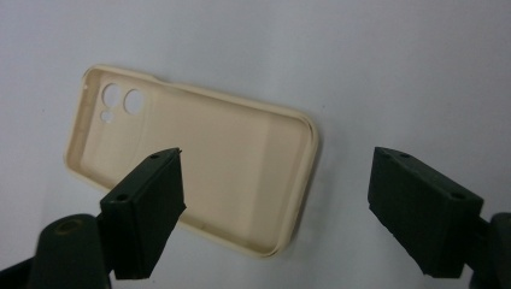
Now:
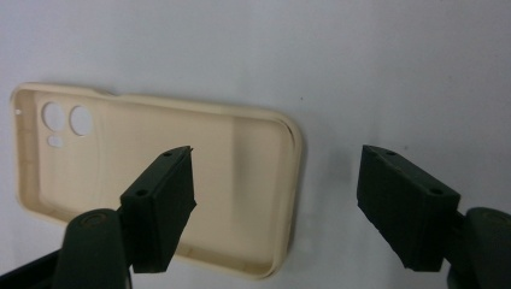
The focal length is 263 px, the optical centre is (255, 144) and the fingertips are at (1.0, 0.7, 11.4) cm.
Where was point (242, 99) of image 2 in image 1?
[273, 97]
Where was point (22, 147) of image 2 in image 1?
[79, 116]
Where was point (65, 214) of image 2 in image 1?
[100, 180]
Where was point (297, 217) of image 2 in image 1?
[304, 208]
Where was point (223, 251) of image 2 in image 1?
[233, 230]
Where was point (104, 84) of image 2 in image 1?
[162, 72]
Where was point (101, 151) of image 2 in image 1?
[144, 129]
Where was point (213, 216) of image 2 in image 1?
[230, 197]
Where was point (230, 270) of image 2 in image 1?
[237, 246]
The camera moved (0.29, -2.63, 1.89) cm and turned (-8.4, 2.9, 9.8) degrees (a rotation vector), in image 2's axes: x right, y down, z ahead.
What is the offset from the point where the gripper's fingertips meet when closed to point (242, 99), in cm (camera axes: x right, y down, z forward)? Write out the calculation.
Same point in image 1: (273, 97)
Lens distortion: small
Without the rotation = (273, 97) rotated by (8.4, -2.9, -9.8) degrees = (248, 55)
Disparity in y = 55 - 99 = -44 px
Pixels from centre = 55 - 144 = -89 px
Depth = (focal length * move down - pixels from centre * move ahead) / disparity = (263 * (-2.63) - (-89) * 1.89) / (-44) = (-691.69 - (-168.21)) / (-44) = -523.48 / (-44) = 11.9 cm
Right of the camera = (x - centre x) * depth / focal length = (242 - 255) * 11.9 / 263 = -0.6 cm
Down from the camera = (y - centre y) * depth / focal length = (99 - 144) * 11.9 / 263 = -2.0 cm
Offset = (right, down, depth) - fingertips = (-0.6, -2.0, 11.9) - (1.0, 0.7, 11.4) = (-1.6, -2.7, 0.5) cm
If I closed now, would that point be between the fingertips? no
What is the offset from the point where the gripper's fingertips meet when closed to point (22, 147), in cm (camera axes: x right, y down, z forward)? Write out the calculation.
Same point in image 1: (79, 116)
Lens distortion: small
Without the rotation = (79, 116) rotated by (8.4, -2.9, -9.8) degrees = (50, 108)
Disparity in y = 108 - 147 = -39 px
Pixels from centre = 108 - 144 = -36 px
Depth = (focal length * move down - pixels from centre * move ahead) / disparity = (263 * (-2.63) - (-36) * 1.89) / (-39) = (-691.69 - (-68.04)) / (-39) = -623.65 / (-39) = 16.0 cm
Right of the camera ~ -14.4 cm
Down from the camera ~ 0.2 cm
Offset = (right, down, depth) - fingertips = (-14.4, 0.2, 16.0) - (1.0, 0.7, 11.4) = (-15.4, -0.5, 4.6) cm
If I closed now, would that point be between the fingertips? no
